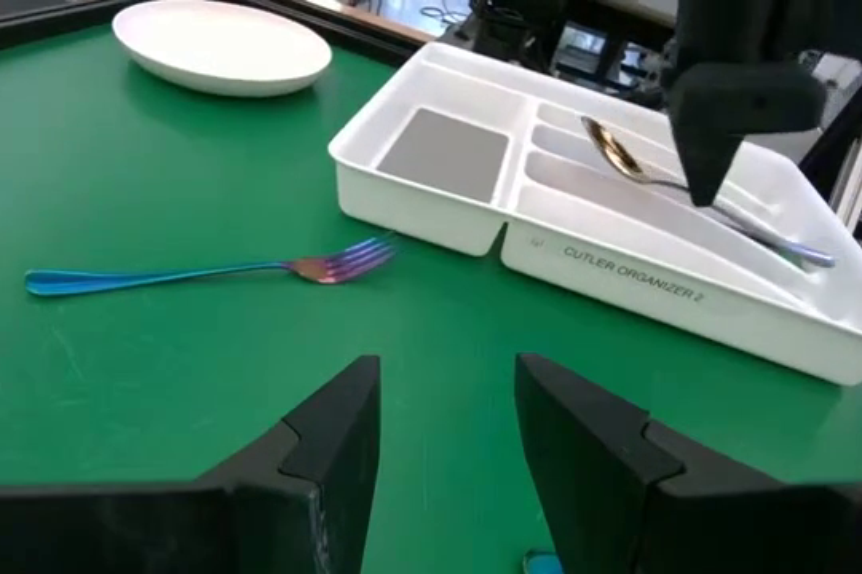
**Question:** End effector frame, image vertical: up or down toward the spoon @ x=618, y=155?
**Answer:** up

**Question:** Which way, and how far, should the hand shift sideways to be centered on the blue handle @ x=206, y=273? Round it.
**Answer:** 12 centimetres to the left

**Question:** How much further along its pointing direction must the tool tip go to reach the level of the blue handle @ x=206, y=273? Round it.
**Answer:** 18 centimetres

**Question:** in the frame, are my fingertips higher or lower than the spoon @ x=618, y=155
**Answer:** lower

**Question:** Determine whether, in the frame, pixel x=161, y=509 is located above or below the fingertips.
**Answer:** below

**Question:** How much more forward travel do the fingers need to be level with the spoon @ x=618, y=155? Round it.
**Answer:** 37 centimetres

